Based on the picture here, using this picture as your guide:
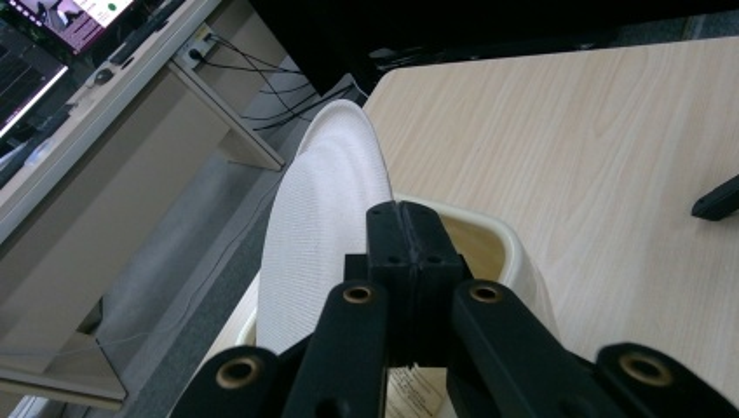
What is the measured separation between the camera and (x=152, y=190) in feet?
4.768

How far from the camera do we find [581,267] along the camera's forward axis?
12.75 inches

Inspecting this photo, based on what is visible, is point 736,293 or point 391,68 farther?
point 391,68

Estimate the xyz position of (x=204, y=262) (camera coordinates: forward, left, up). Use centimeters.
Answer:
(174.8, 75.6, -24.8)

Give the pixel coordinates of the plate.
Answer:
(321, 209)

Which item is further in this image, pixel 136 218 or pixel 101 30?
pixel 101 30

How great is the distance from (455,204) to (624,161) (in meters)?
0.165

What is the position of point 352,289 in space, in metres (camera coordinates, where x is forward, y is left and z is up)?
(0.074, 0.003, -0.016)

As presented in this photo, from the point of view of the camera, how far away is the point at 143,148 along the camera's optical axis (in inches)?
55.01

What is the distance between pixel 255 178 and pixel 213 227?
31.9 centimetres

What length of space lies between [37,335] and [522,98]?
1664 mm

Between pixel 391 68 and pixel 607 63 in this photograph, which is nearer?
pixel 607 63

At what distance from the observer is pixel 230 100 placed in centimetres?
162.2

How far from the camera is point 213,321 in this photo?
1.489 meters

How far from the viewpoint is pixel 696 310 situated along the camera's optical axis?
0.269m

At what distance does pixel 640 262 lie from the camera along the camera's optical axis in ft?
0.996

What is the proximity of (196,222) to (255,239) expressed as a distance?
1.818ft

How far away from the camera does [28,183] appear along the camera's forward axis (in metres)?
1.177
